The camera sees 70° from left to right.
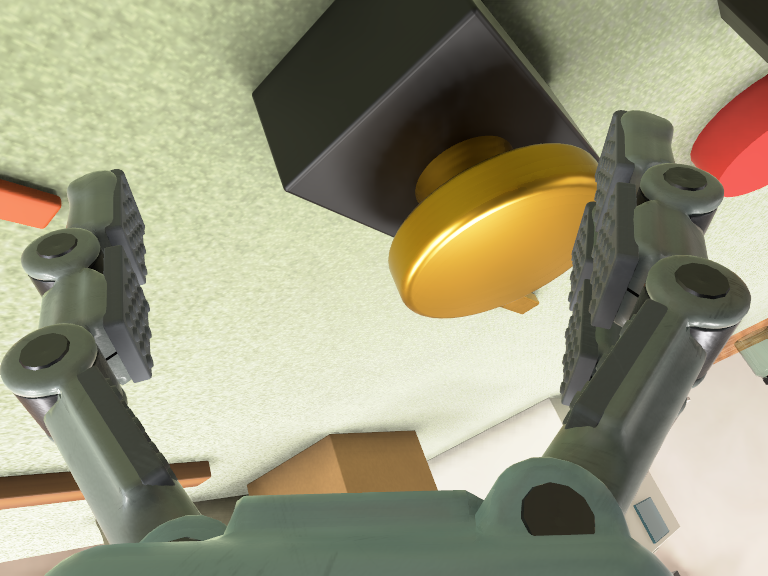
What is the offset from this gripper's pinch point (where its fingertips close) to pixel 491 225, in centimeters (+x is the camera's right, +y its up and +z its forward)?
(4.1, -0.4, 3.8)

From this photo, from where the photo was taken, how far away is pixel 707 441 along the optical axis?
7.782 ft

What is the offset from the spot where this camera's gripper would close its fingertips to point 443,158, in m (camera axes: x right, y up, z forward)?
(0.029, 0.026, 0.069)

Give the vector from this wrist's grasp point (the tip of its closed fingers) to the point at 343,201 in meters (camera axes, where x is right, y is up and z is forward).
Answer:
(-0.011, 0.010, 0.074)

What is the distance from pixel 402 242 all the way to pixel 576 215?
6.4 centimetres

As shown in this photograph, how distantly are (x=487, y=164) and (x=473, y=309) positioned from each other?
0.080 metres

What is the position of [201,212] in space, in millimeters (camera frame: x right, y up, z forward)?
(-92, 38, 276)

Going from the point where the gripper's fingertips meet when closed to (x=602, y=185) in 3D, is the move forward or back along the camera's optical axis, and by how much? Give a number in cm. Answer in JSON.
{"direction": "back", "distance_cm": 2.1}

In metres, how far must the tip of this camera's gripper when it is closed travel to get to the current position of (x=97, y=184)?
0.064

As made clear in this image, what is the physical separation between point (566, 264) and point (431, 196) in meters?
0.082

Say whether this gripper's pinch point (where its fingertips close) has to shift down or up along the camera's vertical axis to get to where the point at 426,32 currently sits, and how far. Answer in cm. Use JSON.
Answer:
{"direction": "up", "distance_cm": 5.6}

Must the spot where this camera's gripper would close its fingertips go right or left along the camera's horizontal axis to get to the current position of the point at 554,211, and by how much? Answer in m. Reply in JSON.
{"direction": "right", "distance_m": 0.064}

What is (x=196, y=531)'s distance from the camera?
0.232 feet

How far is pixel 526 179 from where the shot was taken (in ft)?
0.569

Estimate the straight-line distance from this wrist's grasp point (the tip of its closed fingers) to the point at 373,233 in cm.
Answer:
20.3

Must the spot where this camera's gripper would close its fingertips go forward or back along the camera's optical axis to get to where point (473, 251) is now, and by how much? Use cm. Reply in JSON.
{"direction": "forward", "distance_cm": 5.0}

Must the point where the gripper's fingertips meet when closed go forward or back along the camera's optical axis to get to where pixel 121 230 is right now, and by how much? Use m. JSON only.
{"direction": "back", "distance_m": 0.023}

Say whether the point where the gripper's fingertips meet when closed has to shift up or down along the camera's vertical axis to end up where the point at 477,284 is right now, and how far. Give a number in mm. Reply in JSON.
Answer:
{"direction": "down", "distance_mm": 23}

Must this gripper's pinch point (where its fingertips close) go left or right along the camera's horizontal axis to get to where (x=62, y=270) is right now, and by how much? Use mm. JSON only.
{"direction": "left", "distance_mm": 59}

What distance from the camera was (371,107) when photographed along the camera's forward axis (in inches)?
7.14
